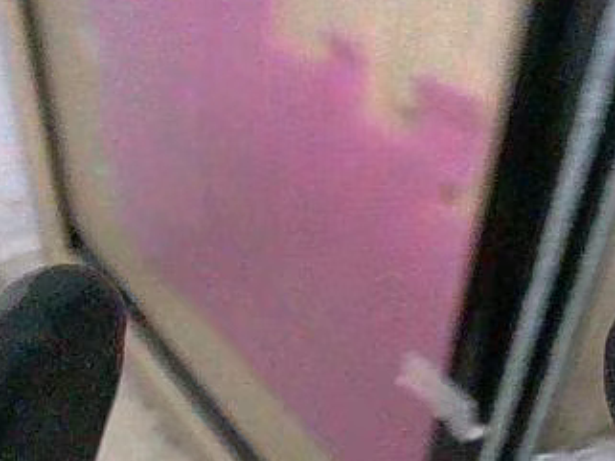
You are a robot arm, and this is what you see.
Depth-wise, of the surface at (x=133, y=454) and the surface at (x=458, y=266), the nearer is the surface at (x=458, y=266).
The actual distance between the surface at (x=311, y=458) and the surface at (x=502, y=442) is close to 25.1 cm.
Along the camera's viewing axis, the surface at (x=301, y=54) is 51.4 cm out.
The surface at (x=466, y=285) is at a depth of 44.3 cm.
